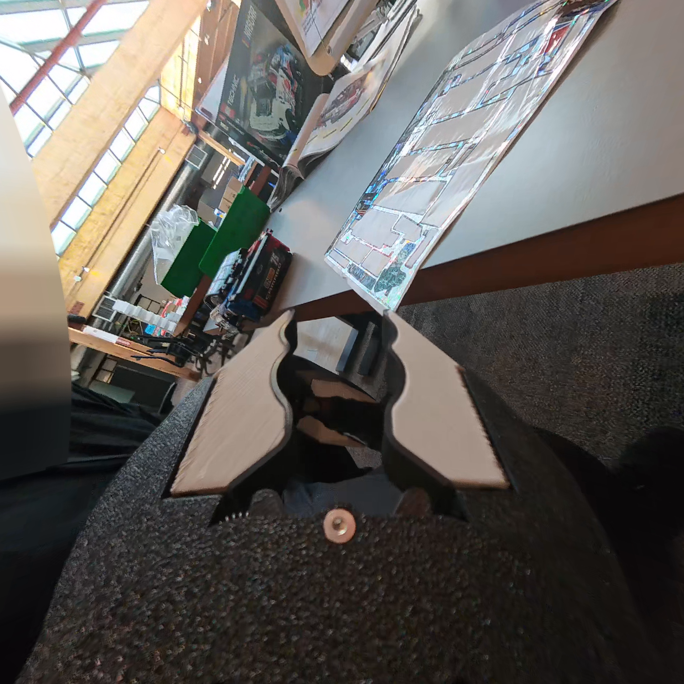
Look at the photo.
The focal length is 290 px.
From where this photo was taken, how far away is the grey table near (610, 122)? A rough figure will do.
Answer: 10 centimeters
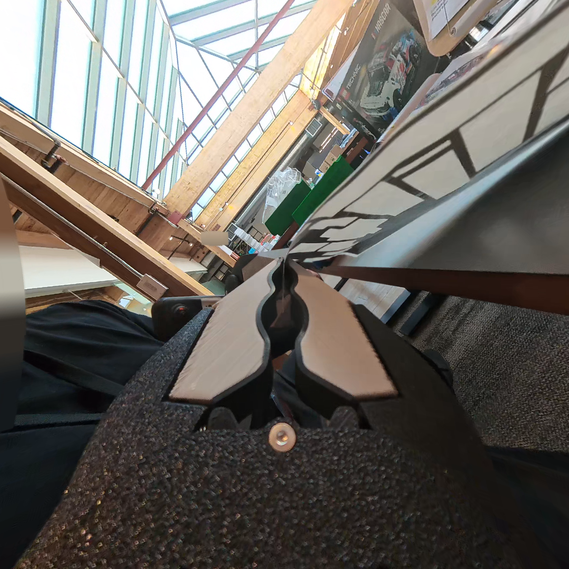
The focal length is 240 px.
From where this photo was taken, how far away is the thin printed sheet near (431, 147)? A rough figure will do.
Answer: 9 centimeters
